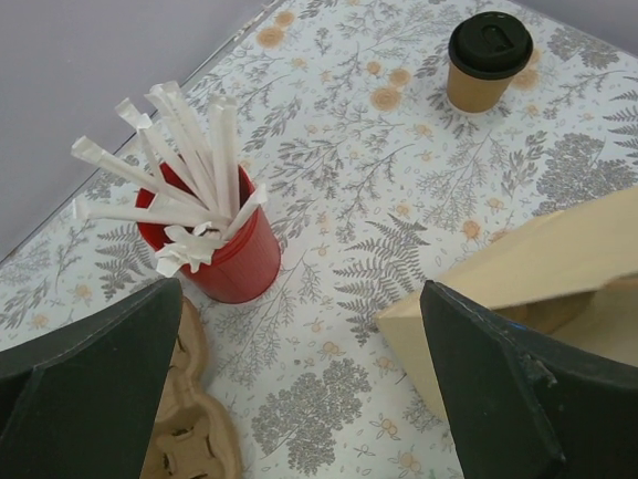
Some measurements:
depth to the spot at pixel (545, 93): 22.3 inches
the spot at pixel (406, 84) or the spot at pixel (73, 478) in front: The spot at pixel (73, 478)
the spot at pixel (493, 219) observed depth: 20.0 inches
the spot at pixel (255, 111) vs the spot at pixel (430, 258) closest: The spot at pixel (430, 258)
